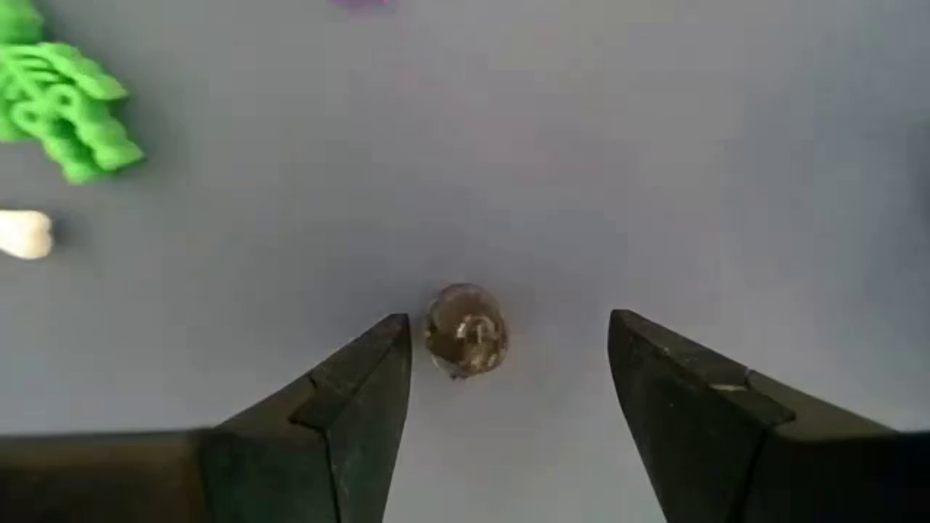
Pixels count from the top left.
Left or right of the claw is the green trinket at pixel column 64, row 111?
Left.
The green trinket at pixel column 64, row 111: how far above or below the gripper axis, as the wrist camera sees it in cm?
Up: 5.2 centimeters.
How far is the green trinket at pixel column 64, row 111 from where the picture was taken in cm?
7.9 centimeters.
